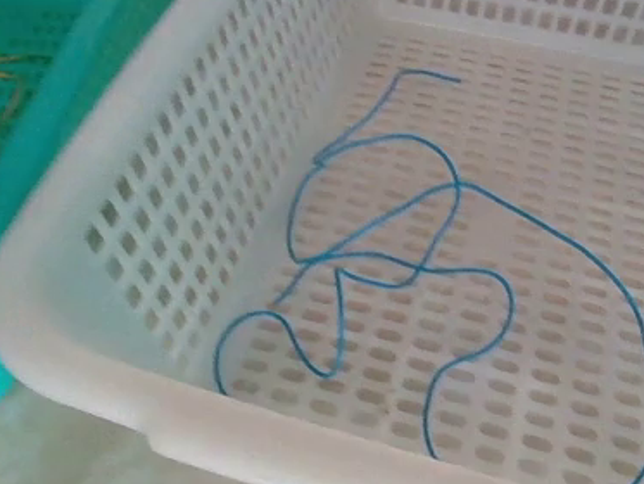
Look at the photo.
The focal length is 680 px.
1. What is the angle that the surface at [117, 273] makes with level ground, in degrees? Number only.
77
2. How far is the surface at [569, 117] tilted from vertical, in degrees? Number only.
87
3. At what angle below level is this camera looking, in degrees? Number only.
53
